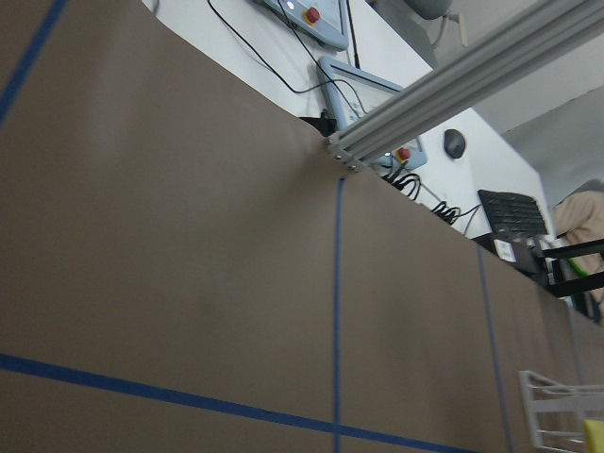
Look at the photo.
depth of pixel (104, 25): 466 mm
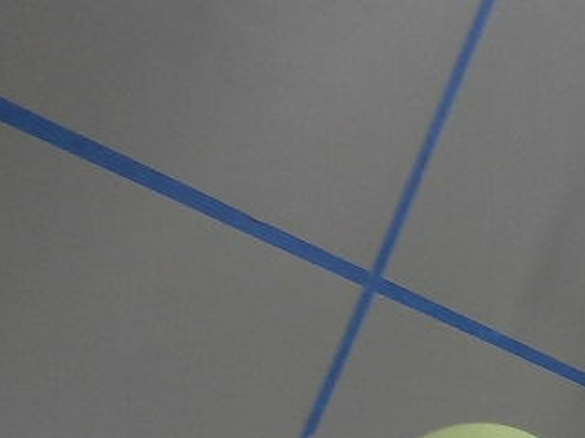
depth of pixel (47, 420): 416 mm
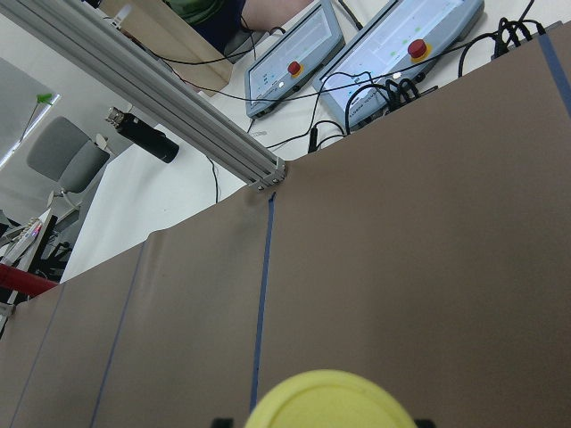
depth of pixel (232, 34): 1502 mm
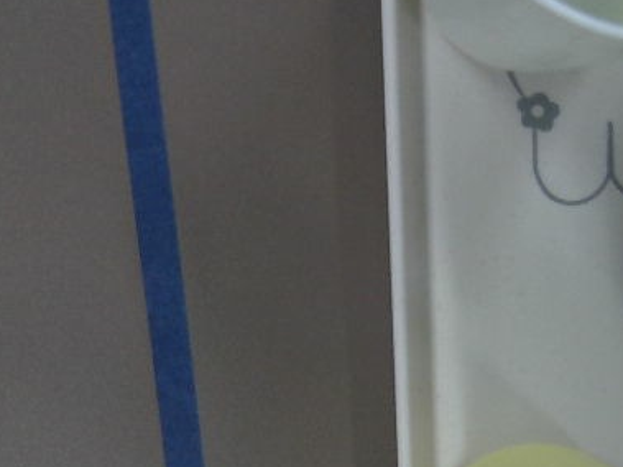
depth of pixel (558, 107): 193 mm
